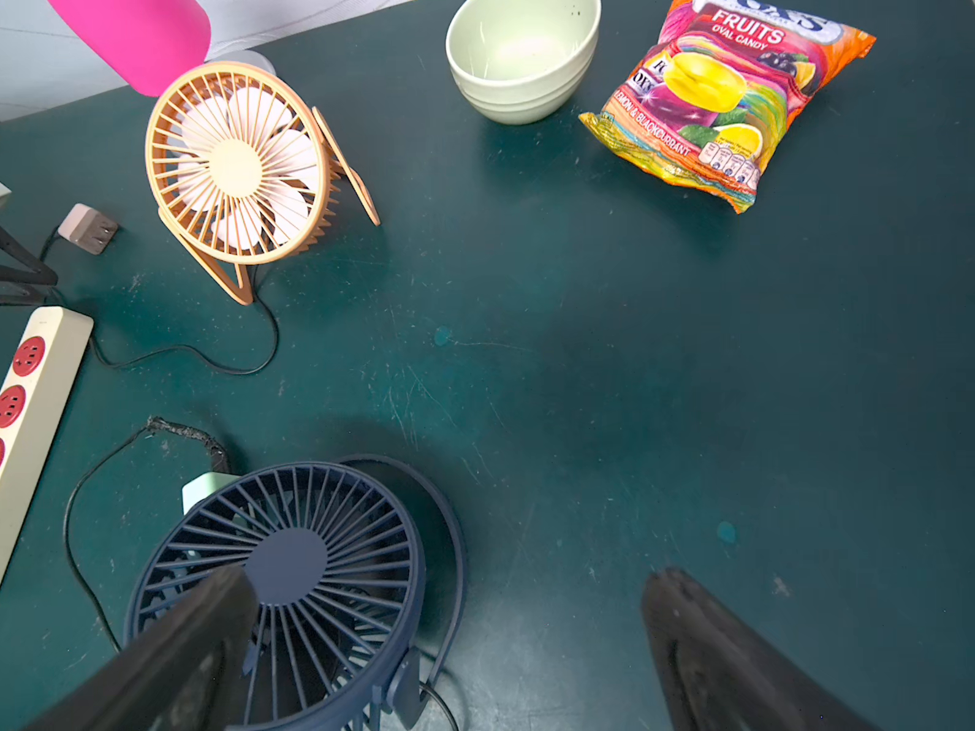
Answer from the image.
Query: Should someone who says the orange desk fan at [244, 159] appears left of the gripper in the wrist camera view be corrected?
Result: no
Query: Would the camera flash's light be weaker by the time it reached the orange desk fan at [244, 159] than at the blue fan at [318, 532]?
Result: yes
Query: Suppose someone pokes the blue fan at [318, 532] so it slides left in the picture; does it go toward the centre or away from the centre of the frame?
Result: away from the centre
